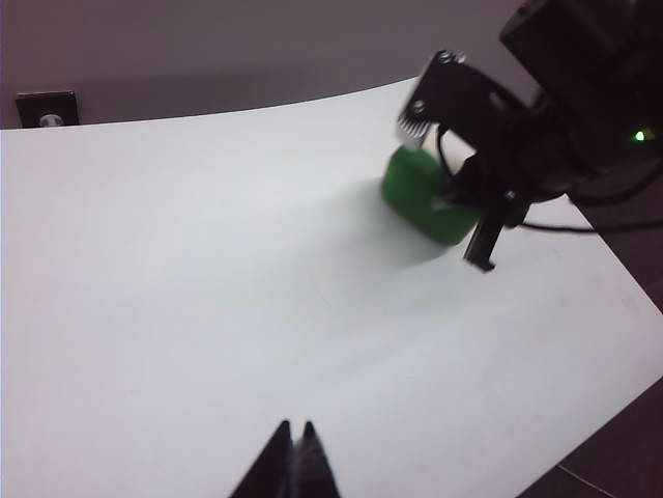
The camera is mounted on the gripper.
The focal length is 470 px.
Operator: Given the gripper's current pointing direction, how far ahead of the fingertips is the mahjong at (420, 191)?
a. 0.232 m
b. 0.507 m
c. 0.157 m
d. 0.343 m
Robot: d
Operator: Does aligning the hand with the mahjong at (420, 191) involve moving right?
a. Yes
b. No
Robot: a
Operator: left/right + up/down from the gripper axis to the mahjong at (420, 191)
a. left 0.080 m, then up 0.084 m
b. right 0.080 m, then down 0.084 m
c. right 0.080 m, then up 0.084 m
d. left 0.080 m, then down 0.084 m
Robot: b
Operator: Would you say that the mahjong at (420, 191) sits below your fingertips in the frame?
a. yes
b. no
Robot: b
